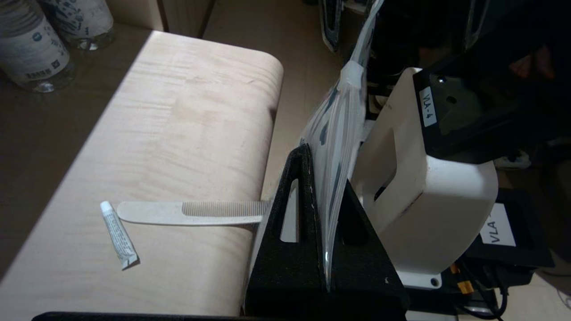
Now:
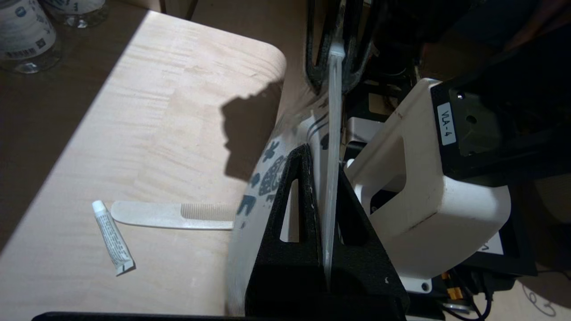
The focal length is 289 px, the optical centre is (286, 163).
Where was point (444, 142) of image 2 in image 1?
[426, 124]
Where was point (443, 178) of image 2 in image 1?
[426, 158]
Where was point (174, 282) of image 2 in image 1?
[176, 276]
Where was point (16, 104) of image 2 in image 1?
[35, 120]
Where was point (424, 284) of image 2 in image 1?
[433, 280]
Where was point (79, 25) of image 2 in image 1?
[90, 47]
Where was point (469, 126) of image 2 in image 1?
[448, 106]
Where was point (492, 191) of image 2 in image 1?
[477, 168]
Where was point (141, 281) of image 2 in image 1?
[145, 275]
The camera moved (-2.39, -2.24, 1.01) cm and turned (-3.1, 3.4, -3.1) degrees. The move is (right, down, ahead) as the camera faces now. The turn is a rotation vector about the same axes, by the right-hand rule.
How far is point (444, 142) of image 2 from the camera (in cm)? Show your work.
In image 1: (426, 124)
Lens distortion: small
Without the rotation = (426, 124) rotated by (3.1, -3.4, 3.1) degrees = (409, 116)
Parallax in x = 409 - 444 = -35 px
Pixels from centre = 409 - 286 = 123 px
Depth = (focal length × move right - pixels from centre × move ahead) / parallax = (289 × (-2.39) - 123 × 1.01) / (-35) = (-690.71 - 124.23) / (-35) = -814.94 / (-35) = 23.3 cm
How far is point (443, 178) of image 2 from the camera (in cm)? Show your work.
In image 1: (426, 158)
Lens distortion: small
Without the rotation = (426, 158) rotated by (3.1, -3.4, 3.1) degrees = (406, 150)
Parallax in x = 406 - 443 = -37 px
Pixels from centre = 406 - 286 = 120 px
Depth = (focal length × move right - pixels from centre × move ahead) / parallax = (289 × (-2.39) - 120 × 1.01) / (-37) = (-690.71 - 121.2) / (-37) = -811.91 / (-37) = 21.9 cm
